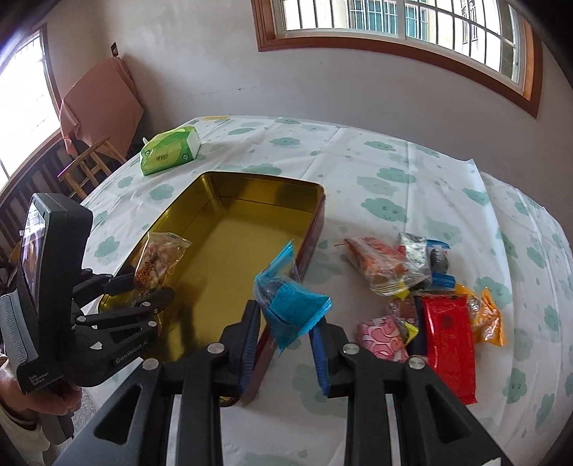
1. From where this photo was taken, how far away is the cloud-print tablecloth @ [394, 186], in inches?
12.1 in, roughly.
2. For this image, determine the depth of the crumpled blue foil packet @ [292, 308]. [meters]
Roughly 0.103 m.
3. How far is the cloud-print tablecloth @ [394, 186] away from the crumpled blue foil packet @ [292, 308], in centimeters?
It comes to 29.7 cm.
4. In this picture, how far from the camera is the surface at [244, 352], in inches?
The surface at [244, 352] sits about 3.1 in away.
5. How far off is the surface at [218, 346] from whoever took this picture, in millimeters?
About 77 mm.
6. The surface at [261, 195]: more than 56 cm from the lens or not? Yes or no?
No
